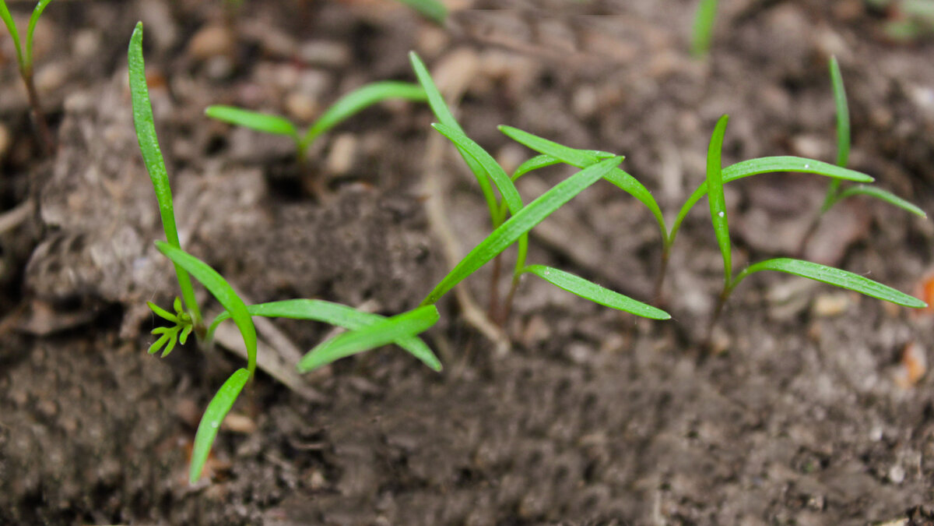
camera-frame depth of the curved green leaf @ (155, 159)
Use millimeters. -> 74 millimeters
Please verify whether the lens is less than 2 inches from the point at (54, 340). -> no
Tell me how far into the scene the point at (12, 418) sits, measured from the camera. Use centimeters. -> 8.3 centimeters
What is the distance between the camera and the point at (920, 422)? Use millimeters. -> 89 millimeters
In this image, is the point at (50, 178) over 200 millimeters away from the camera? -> no
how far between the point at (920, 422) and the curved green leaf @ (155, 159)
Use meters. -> 0.082 meters
